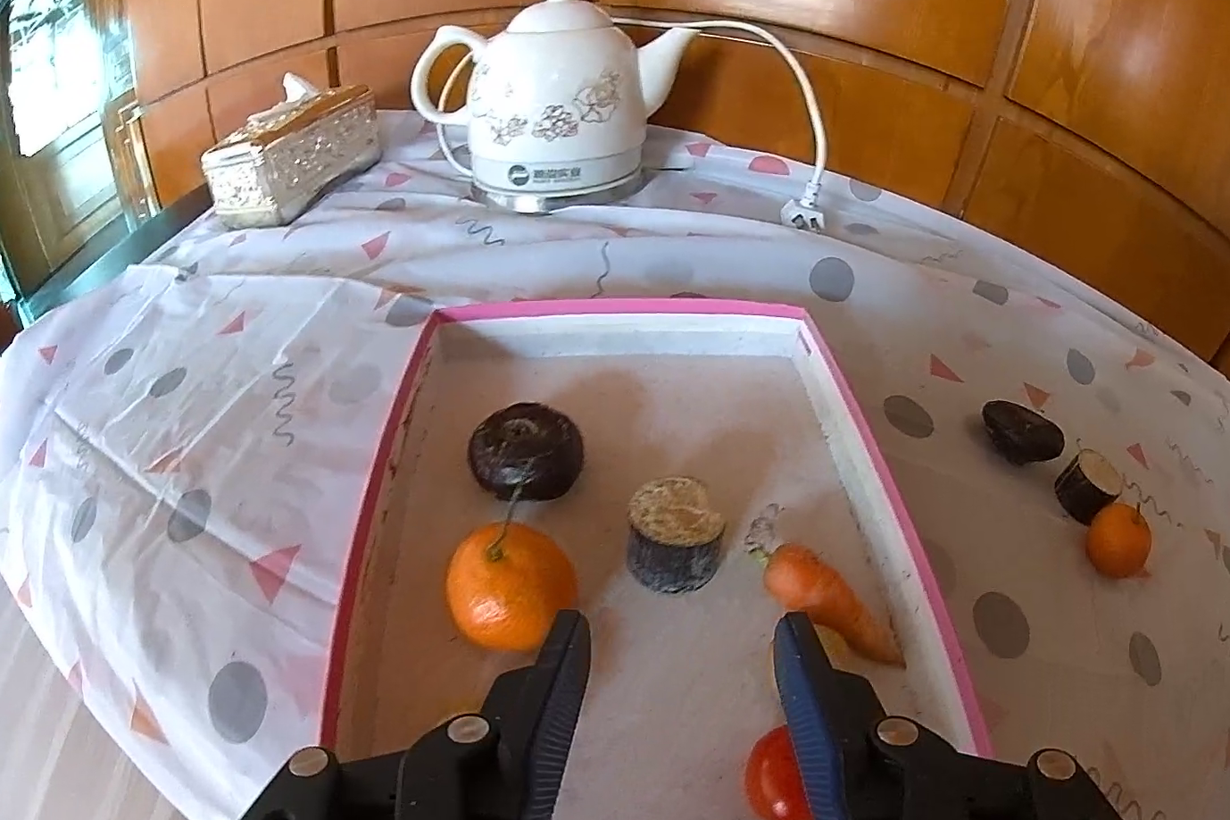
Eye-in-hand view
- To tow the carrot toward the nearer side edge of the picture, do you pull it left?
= no
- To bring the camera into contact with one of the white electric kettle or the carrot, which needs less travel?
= the carrot
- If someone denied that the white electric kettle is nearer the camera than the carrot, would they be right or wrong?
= right
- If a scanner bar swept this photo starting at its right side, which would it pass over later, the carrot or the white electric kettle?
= the white electric kettle
